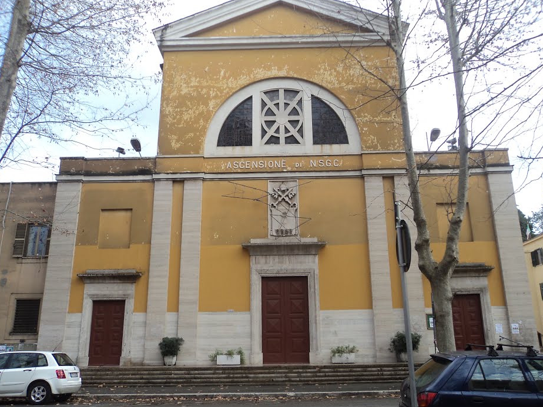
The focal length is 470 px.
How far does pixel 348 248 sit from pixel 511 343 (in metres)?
6.80

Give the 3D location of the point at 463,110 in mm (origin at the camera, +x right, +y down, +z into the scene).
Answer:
(4054, -1973, 9998)

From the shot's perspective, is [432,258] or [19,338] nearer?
[432,258]

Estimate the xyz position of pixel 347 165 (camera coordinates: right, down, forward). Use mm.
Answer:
(3137, -1560, 19678)

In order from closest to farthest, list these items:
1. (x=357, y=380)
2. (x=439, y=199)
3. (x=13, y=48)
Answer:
(x=13, y=48), (x=357, y=380), (x=439, y=199)

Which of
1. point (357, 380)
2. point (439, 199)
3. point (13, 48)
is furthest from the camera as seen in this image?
point (439, 199)

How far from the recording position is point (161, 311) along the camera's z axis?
18.1m

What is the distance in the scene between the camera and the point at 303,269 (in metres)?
18.5

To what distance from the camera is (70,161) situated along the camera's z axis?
2026 centimetres

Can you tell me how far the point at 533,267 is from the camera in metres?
35.7

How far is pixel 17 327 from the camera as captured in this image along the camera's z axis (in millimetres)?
19791

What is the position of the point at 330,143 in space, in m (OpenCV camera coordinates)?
(2.50, -2.53, 20.08)

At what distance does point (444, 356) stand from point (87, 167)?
17.1 meters

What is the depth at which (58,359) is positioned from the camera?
13.1 m

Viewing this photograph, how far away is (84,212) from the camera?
19.6 m

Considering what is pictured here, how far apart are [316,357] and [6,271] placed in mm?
13655

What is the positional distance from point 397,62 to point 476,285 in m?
9.76

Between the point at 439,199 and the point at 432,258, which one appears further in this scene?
the point at 439,199

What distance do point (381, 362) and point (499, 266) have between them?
6.00 meters

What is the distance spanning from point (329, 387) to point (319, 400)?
92.9 inches

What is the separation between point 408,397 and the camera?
6934mm

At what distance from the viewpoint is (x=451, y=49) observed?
10619 mm

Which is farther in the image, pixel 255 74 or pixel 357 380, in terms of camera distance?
pixel 255 74
